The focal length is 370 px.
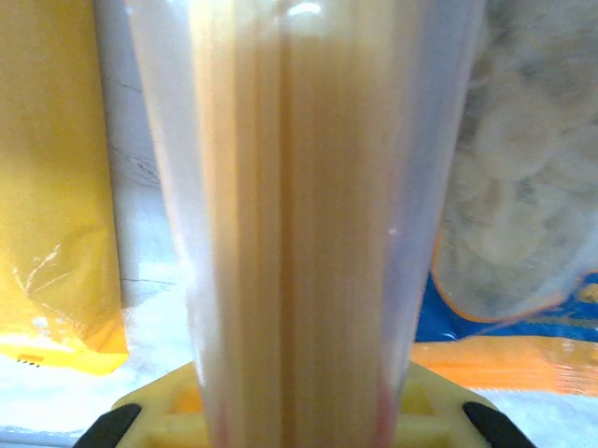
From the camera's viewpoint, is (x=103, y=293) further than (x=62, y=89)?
Yes

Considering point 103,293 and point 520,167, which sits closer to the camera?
point 520,167

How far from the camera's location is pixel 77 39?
0.417 ft

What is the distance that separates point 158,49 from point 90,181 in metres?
0.057

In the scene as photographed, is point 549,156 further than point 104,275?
No

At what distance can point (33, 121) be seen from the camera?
127 millimetres

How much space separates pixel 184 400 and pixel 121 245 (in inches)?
4.51

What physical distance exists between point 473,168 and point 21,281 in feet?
0.541

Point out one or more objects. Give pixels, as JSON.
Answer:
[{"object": "red spaghetti pack", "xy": [299, 215]}]

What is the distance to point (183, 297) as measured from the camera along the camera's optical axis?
0.166m

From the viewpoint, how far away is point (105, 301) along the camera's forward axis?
0.154 m

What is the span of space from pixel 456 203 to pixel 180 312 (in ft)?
0.409

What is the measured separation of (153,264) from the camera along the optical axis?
0.163 m

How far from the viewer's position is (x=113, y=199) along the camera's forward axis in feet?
0.511

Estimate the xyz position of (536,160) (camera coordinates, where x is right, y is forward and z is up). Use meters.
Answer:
(0.070, 0.106, 0.019)

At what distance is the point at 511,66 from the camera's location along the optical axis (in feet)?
0.323

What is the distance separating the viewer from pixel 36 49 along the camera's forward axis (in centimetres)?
12.1

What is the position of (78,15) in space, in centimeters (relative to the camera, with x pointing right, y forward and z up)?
(-7.5, 12.5, 7.3)
